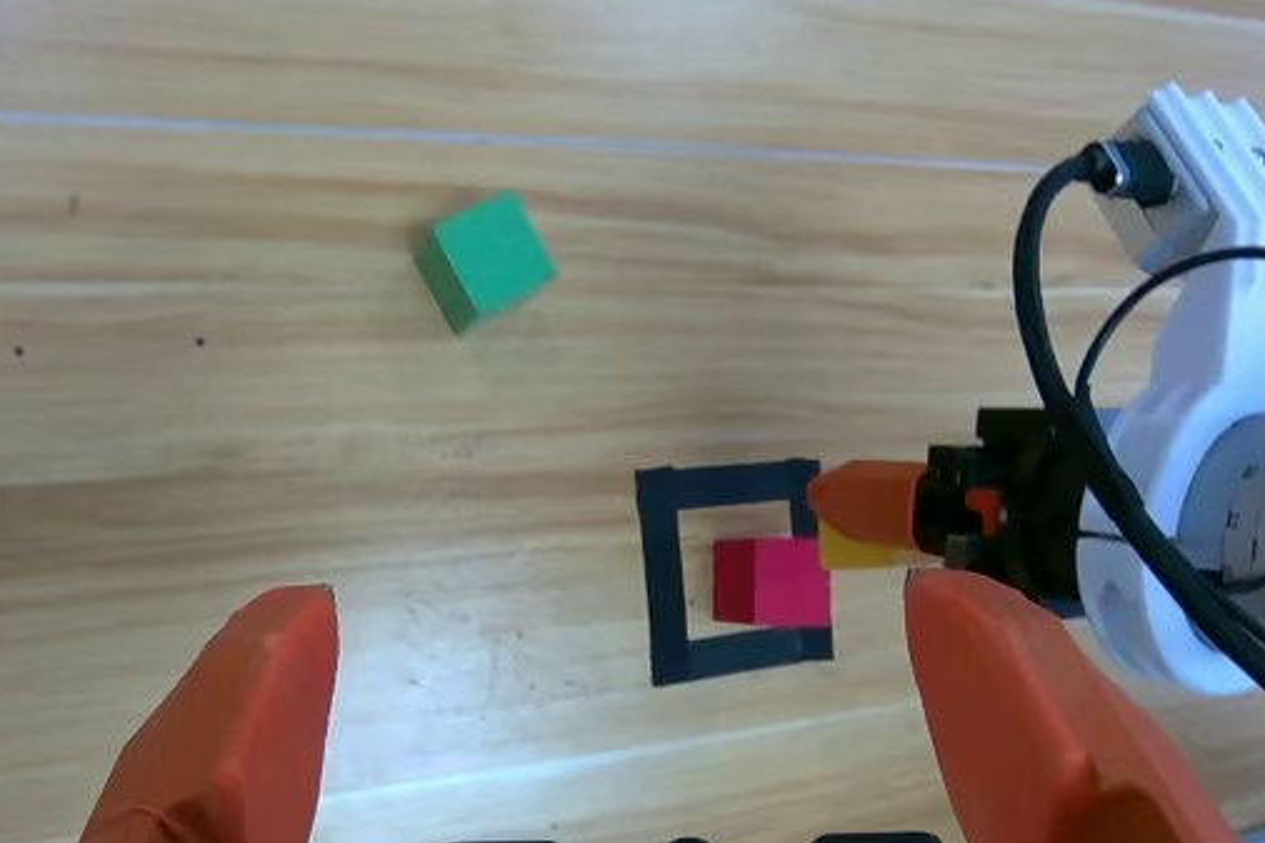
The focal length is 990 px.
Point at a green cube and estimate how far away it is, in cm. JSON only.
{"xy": [486, 256], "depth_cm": 40.0}
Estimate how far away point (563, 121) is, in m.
0.454
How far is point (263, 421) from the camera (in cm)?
41.0
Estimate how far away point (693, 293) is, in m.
0.476
